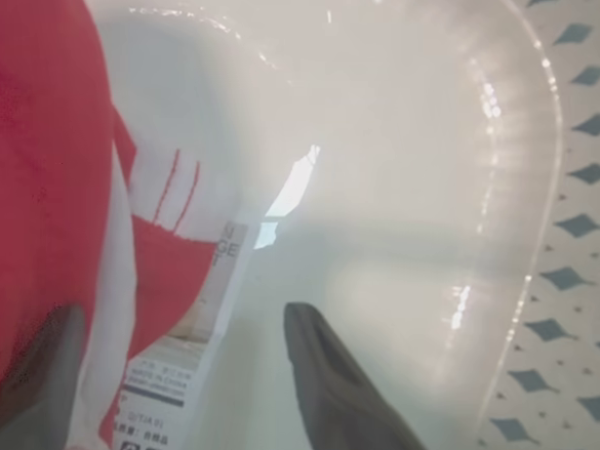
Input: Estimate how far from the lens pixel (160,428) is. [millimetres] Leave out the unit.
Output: 140
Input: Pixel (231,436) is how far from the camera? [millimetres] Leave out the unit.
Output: 148
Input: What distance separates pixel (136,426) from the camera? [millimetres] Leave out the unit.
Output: 137
